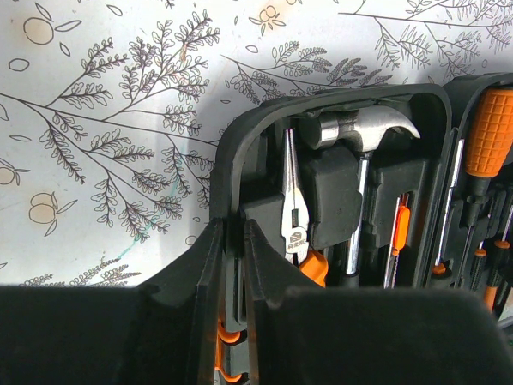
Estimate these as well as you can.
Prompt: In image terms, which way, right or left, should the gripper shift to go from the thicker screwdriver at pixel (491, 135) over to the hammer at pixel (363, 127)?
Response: left

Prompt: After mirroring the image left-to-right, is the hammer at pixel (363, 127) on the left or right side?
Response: left

